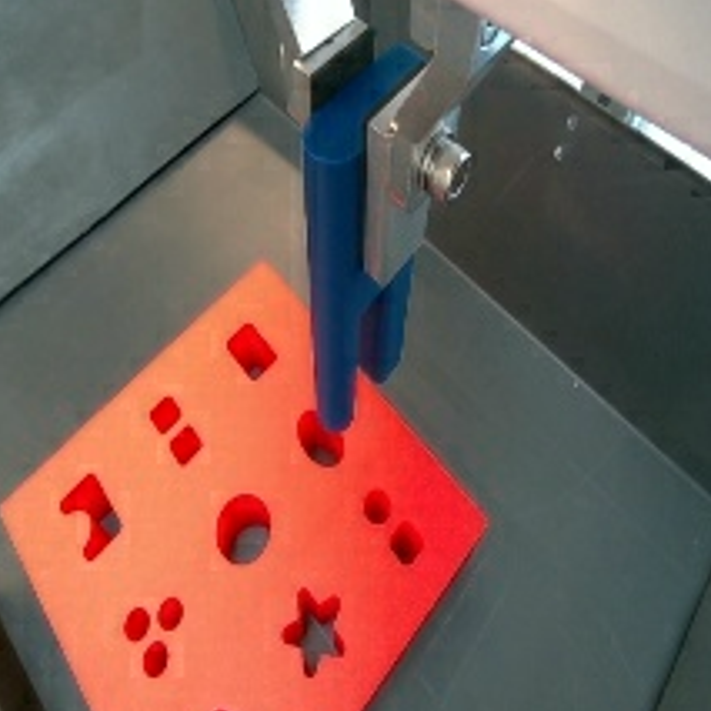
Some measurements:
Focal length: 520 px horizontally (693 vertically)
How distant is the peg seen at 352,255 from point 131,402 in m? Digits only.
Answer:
0.284
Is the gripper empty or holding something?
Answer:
The gripper is holding something between its jaws.
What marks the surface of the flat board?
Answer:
Cut-out holes of various shapes
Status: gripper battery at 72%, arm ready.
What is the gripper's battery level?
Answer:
72%
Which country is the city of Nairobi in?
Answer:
Kenya
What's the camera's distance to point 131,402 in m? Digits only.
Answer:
0.369
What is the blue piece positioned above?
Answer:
The blue piece is above a hole in the red-orange board.
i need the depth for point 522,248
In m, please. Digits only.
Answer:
0.434
